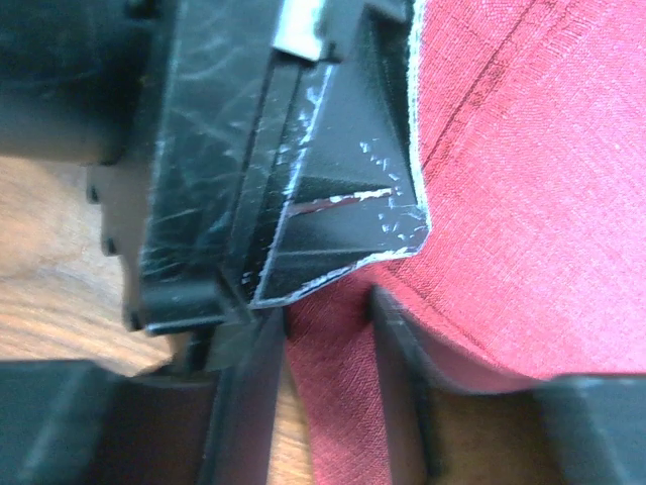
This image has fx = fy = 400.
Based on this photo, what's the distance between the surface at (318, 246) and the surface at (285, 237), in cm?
1.2 cm

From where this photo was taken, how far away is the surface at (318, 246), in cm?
Maybe 10.5 cm.

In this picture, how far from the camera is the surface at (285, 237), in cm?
9.6 cm.

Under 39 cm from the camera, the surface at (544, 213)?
Yes.

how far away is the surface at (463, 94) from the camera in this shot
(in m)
0.141 m, roughly.

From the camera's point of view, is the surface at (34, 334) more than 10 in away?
No.

